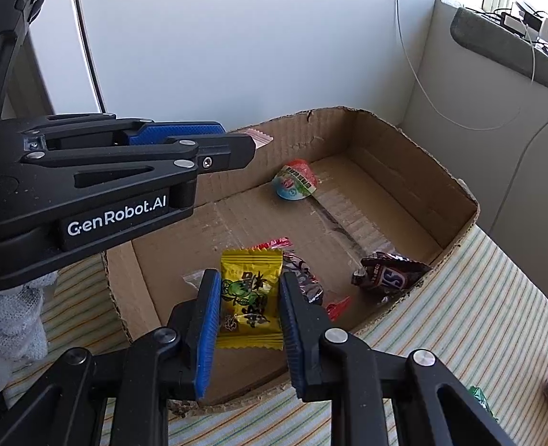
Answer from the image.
Operator: Tell me the distance from the camera to the brown chocolate bar wrapper at (x=388, y=279).
(1) 272mm
(2) 159mm
Robot: 2
Operator: The yellow candy packet at (x=251, y=300) and the spot at (x=78, y=335): how much farther off is the second one?
(1) 80mm
(2) 53mm
Robot: 2
Operator: Which is the more distant of the spot at (x=353, y=17) and the open cardboard box at (x=426, y=171)?
(1) the open cardboard box at (x=426, y=171)
(2) the spot at (x=353, y=17)
Robot: 2
Operator: distance from camera to the spot at (x=248, y=117)?
(1) 327mm
(2) 70mm
(3) 152mm
(4) 705mm
Robot: 1
Operator: What's the distance to the spot at (x=442, y=107) from the camera position?
(1) 1141mm
(2) 521mm
(3) 238mm
(4) 2502mm
Robot: 2
Operator: Give me the depth of the spot at (x=305, y=114).
(1) 109mm
(2) 390mm
(3) 167mm
(4) 255mm
Robot: 4
